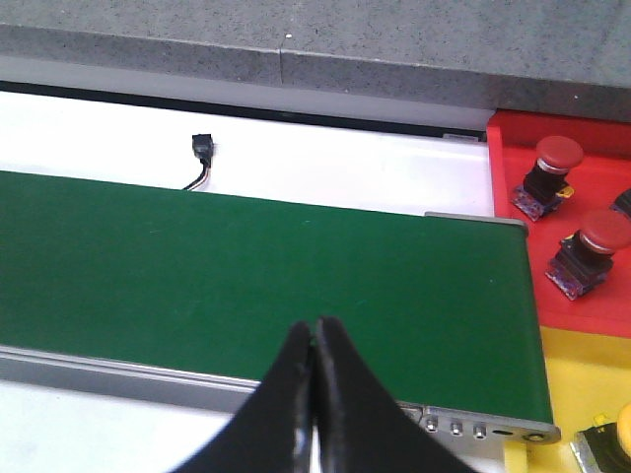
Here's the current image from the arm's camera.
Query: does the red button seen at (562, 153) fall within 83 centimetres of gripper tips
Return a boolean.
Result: true
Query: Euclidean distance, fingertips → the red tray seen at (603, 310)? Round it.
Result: around 37 centimetres
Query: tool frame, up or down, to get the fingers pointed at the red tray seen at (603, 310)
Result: down
